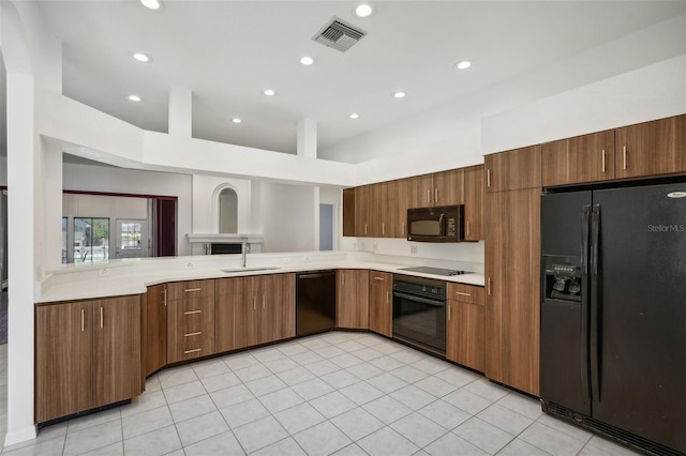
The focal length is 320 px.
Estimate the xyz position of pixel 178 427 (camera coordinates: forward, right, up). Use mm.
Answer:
(2240, -1150, -1397)

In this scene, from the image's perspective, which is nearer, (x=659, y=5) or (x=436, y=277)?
(x=659, y=5)

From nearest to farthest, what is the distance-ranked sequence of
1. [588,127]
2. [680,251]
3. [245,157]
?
[680,251] < [588,127] < [245,157]

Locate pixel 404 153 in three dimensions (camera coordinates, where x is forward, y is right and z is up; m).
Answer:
(4.18, 0.80, 0.97)

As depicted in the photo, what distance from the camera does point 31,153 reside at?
6.89ft

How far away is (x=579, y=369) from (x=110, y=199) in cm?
832

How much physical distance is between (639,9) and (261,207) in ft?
22.8

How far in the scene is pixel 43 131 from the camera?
2.29m

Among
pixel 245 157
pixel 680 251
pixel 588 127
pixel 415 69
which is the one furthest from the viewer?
pixel 245 157

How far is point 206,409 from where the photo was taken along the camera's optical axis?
8.13ft

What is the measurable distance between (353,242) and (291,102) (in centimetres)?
253

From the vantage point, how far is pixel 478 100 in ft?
12.1

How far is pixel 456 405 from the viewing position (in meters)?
2.55

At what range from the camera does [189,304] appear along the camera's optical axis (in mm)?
3309

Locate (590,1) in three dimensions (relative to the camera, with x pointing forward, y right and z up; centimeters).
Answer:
(222, 171, 157)

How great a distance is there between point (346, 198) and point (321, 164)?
0.80 metres

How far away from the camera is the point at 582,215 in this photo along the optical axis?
224 centimetres

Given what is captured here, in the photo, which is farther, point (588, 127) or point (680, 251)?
point (588, 127)

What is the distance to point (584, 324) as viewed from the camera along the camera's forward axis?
7.27ft

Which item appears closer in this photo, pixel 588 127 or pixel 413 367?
pixel 588 127

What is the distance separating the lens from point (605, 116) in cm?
220

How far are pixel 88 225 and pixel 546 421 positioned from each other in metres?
8.38

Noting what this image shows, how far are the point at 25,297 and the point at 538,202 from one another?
3.70 metres
